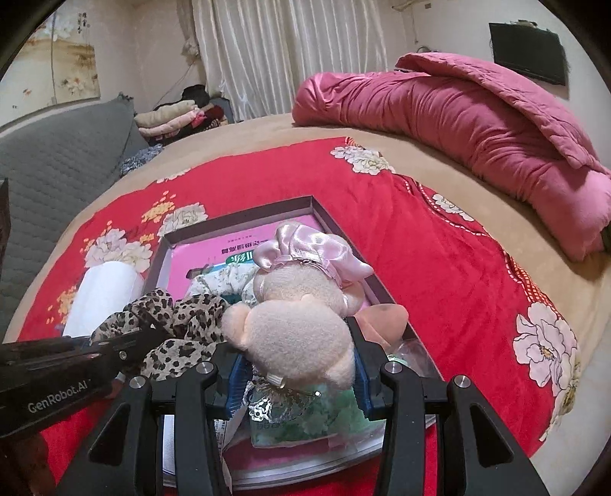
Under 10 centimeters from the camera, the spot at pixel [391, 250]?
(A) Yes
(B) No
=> (B)
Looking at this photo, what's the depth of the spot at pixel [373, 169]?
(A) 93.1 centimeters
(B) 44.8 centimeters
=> (B)
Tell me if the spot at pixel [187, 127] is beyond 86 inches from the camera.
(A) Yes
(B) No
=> (B)
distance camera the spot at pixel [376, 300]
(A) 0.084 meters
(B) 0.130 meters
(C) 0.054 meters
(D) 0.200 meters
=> (D)
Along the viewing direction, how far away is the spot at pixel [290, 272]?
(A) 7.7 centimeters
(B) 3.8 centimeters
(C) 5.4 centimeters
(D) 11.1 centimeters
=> (D)
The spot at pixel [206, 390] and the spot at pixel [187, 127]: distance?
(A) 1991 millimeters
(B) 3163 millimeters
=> (A)
